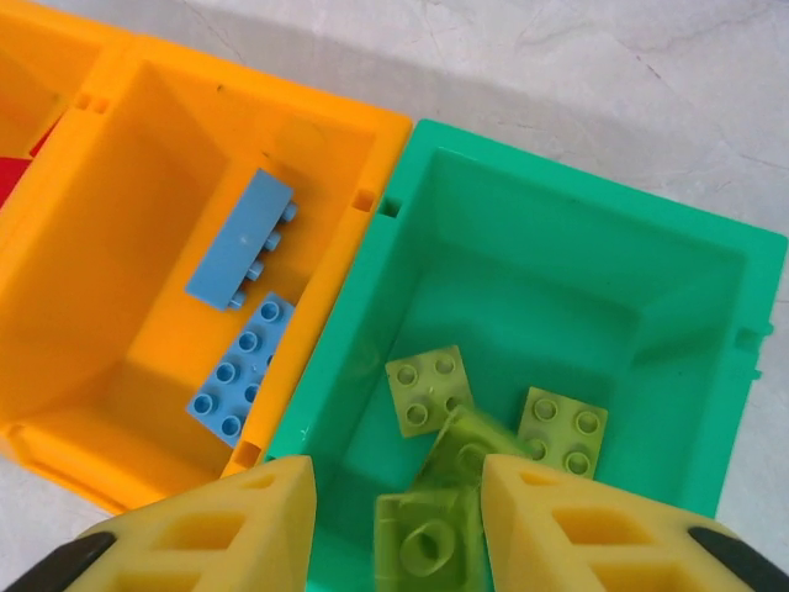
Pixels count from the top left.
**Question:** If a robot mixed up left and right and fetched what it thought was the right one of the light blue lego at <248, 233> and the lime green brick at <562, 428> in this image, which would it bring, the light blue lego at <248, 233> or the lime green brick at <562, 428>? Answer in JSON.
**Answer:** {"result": "the light blue lego"}

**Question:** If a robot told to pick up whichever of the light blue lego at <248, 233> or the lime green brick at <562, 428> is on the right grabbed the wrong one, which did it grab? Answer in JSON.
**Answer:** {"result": "the light blue lego"}

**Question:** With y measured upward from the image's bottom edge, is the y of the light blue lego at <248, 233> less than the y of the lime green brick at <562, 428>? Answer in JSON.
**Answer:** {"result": "no"}

